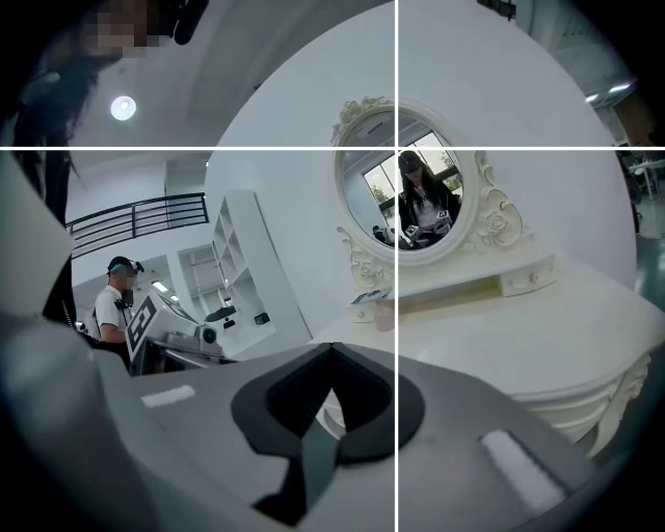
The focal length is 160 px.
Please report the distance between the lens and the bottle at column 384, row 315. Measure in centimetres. 47.4
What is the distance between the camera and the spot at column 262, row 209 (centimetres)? 118.7
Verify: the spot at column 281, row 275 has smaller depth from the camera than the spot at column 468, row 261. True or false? False
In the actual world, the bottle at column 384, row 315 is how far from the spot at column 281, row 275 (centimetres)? 89.5
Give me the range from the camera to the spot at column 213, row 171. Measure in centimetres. 201.0
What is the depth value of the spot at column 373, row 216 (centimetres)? 62.4
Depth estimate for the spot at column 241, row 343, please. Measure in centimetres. 100.7
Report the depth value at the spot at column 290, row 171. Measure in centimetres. 85.2
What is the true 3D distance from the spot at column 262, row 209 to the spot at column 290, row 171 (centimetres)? 47.6
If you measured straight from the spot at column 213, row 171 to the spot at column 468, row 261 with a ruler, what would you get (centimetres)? 325.6
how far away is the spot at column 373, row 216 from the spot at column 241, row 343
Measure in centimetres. 122.2
